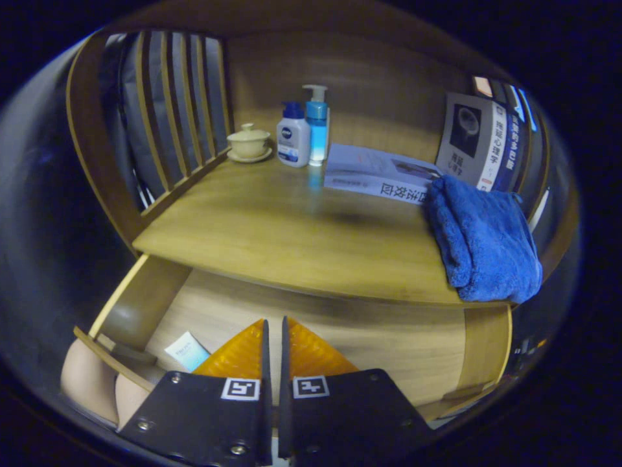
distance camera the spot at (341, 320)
around 27.1 centimeters
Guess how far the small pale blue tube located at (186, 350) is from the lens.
around 20.1 centimeters
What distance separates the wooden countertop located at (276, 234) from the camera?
around 22.8 centimeters
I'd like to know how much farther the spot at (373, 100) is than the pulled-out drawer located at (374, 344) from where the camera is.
around 8.4 centimeters
